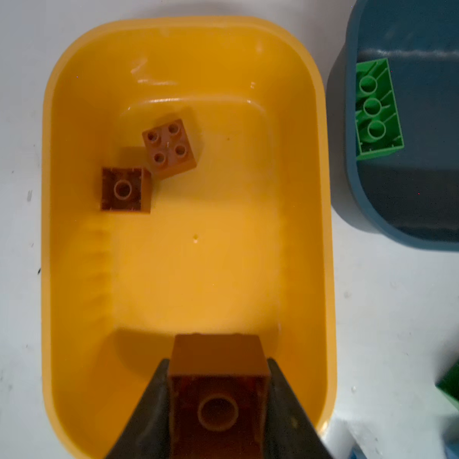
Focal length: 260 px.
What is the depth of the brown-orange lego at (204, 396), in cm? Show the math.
Actual span ≈ 2.9 cm
Opposite edges: (170, 396), (267, 396)
Apparent span = 267 − 170 = 97 px
Distance from the camera = focal length × actual span / apparent span = 260 × 2.9 / 97 = 7.8 cm
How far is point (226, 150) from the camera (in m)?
0.209
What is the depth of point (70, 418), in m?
0.148
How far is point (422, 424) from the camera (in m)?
0.203
